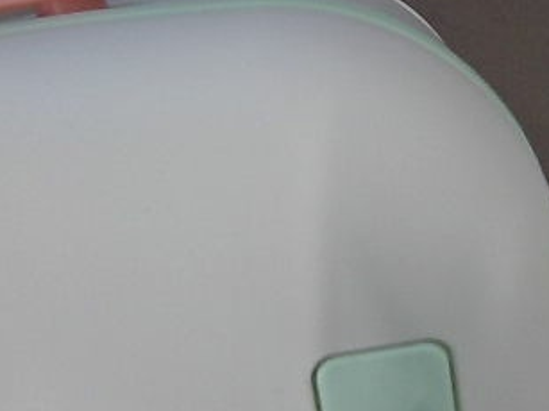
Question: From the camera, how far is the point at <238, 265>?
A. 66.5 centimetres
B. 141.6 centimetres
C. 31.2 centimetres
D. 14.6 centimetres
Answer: D. 14.6 centimetres

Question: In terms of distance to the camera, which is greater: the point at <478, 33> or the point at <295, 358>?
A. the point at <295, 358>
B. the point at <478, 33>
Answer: B. the point at <478, 33>

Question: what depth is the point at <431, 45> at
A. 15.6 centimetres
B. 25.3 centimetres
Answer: A. 15.6 centimetres

